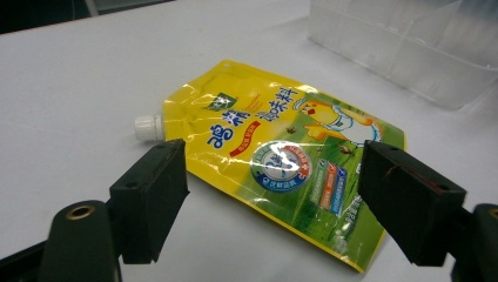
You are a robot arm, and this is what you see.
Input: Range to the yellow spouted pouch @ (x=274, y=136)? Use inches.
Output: That's 7.7 in.
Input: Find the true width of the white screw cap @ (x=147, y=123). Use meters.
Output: I'd put it at 0.020 m.
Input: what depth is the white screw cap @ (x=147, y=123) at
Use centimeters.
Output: 20.0 cm from the camera.
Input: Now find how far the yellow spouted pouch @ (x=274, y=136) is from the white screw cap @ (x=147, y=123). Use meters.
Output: That's roughly 0.100 m.
